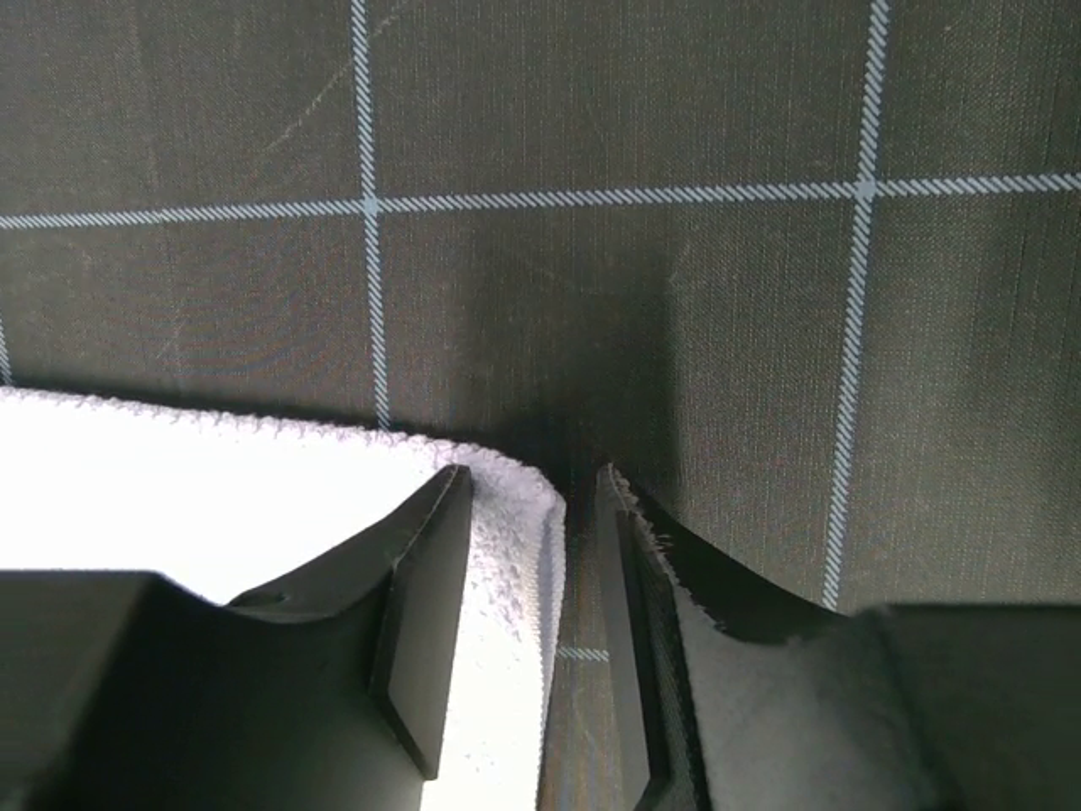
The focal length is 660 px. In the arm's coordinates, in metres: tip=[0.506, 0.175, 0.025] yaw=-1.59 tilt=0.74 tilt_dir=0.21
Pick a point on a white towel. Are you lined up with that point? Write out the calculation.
White towel: at (220, 502)
Spot straight below the gripper: (530, 484)
Error right in the image ≈ -0.077 m
Error up in the image ≈ -0.008 m
Image right, in the arm's axes = (cos(yaw), sin(yaw)) = (cos(-1.59), sin(-1.59)) = (-0.019, -1.000)
Image up, in the arm's axes = (-sin(yaw), cos(yaw)) = (1.000, -0.019)
Move = error right × image right + error up × image up = -0.077 × (-0.019, -1.000) + (-0.008) × (1.000, -0.019) = (-0.007, 0.077) m
Target = tip + move = (0.506, 0.175) + (-0.007, 0.077) = (0.499, 0.252) m
Distance to move = √((-0.007)² + 0.077²) = 0.077 m
Lined up (within 0.02 m)? 0.077 ≥ 0.02, so no
